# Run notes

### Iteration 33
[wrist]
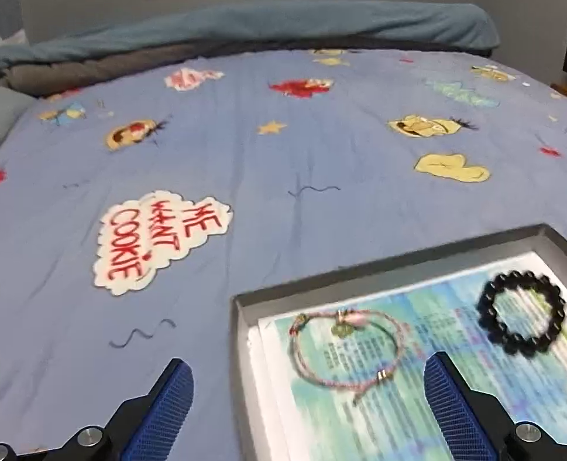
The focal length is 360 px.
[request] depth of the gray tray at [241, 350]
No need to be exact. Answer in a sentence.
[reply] The camera is 9in from the gray tray at [241, 350].
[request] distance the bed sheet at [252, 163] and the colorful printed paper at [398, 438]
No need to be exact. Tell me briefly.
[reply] roughly 14in
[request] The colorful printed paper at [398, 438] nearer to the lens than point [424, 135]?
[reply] Yes

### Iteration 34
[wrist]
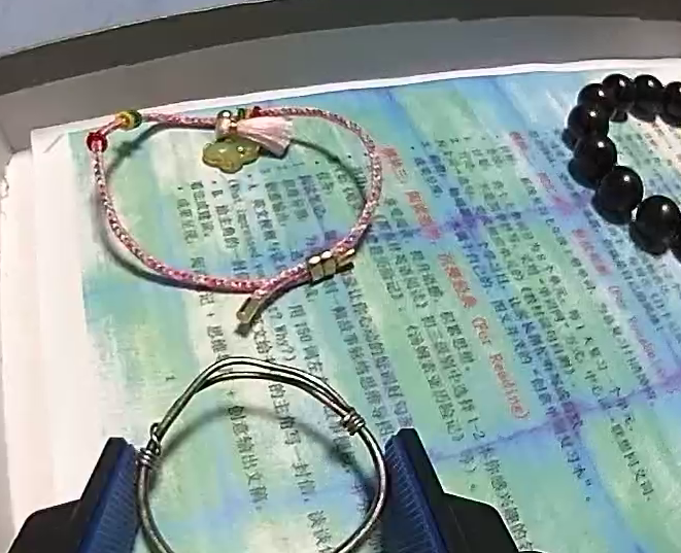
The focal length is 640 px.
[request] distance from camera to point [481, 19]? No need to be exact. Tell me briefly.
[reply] About 8in.
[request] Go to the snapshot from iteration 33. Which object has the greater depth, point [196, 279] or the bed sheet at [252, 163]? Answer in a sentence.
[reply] The bed sheet at [252, 163] lies farther out.
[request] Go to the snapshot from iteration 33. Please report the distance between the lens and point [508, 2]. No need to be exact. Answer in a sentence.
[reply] The camera is 60in from point [508, 2].

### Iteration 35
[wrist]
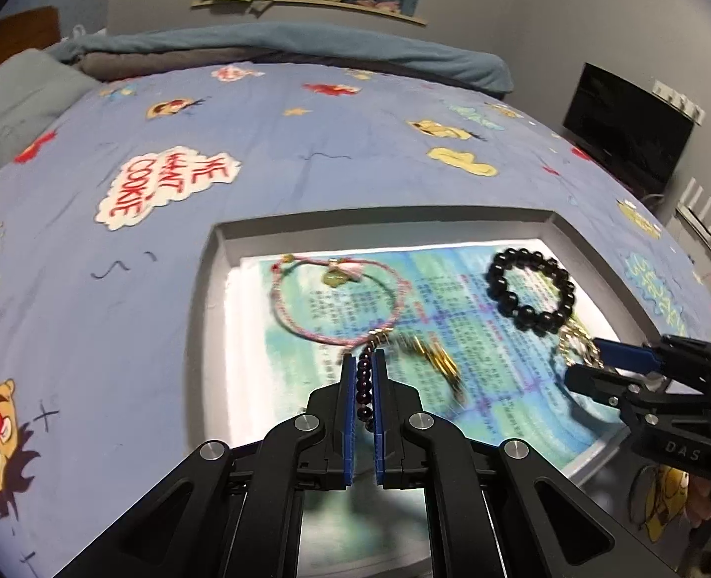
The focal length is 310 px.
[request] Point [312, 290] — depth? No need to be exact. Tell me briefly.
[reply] 7in or so.
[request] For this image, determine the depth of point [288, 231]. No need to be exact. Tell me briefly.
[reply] About 7in from the camera.
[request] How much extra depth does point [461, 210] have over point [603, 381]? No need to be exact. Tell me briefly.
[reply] Estimated 4in.

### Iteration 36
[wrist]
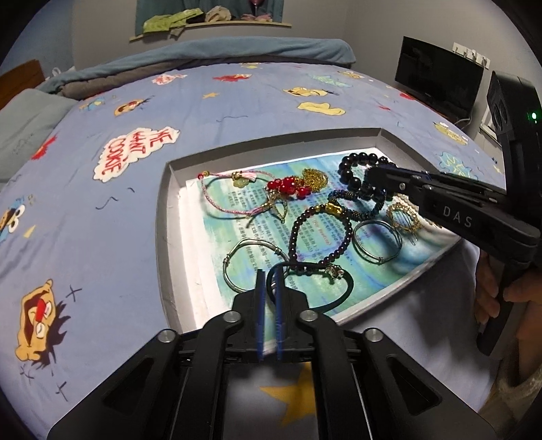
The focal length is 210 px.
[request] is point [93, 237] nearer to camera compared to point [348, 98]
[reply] Yes
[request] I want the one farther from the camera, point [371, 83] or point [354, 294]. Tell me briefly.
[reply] Farther: point [371, 83]
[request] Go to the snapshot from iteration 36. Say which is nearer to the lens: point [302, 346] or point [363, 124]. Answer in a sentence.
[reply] That would be point [302, 346].
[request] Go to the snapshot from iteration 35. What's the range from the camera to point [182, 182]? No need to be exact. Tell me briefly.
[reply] Somewhere near 10in.
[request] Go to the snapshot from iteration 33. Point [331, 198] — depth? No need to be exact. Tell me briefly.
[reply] Depth: 15in.
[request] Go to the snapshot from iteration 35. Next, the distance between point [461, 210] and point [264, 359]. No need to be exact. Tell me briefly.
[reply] Approximately 7in.
